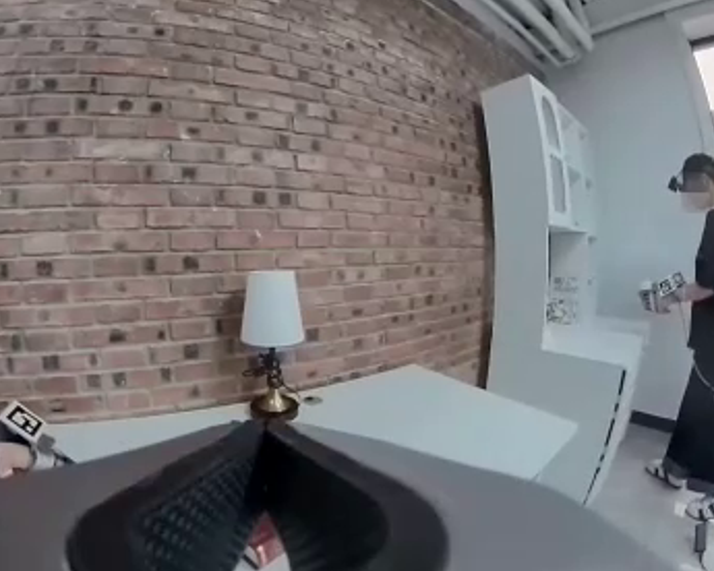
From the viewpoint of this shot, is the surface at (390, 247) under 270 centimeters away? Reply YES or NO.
YES.
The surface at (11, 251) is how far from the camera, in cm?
About 42.0 centimeters from the camera.
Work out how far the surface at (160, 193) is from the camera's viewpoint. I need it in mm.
I'd estimate 637 millimeters.
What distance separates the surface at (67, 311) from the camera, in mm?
Maybe 518 millimeters.
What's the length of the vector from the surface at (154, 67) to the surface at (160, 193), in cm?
I'd say 35.5 centimeters.
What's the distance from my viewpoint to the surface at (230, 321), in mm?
Estimated at 781 millimeters.
